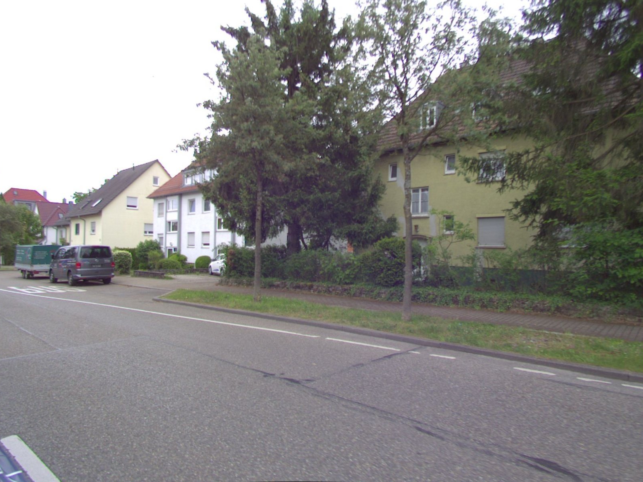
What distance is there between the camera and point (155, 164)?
4445 cm

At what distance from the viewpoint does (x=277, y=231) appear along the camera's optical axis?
49.9ft

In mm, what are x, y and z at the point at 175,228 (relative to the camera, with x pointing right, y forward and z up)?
(-13392, 35864, 1128)

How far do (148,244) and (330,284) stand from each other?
27.2 meters

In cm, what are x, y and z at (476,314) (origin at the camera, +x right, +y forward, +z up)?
(361, 958, -166)

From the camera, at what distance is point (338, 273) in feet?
44.1

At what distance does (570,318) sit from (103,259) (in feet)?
63.0

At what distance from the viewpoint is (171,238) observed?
3478 cm

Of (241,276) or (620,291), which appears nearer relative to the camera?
(620,291)

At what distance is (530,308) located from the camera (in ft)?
31.4

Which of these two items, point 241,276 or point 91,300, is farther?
point 241,276

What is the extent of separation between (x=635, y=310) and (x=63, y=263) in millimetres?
21836

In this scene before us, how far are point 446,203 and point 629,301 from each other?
1112 cm

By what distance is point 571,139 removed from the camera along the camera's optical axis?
1067 cm

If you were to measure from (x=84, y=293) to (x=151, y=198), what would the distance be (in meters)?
23.1

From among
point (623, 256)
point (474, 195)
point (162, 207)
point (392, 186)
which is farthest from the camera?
point (162, 207)

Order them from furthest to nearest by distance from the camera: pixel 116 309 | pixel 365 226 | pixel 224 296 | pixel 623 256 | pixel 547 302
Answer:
pixel 365 226 > pixel 224 296 > pixel 116 309 > pixel 547 302 > pixel 623 256

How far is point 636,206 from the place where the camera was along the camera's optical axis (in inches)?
336

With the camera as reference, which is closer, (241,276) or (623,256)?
(623,256)

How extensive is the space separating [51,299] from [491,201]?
17575 millimetres

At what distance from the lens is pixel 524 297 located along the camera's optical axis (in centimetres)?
971

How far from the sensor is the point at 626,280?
886 cm

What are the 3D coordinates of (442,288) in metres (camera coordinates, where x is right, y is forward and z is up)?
(3.35, 11.34, -1.28)
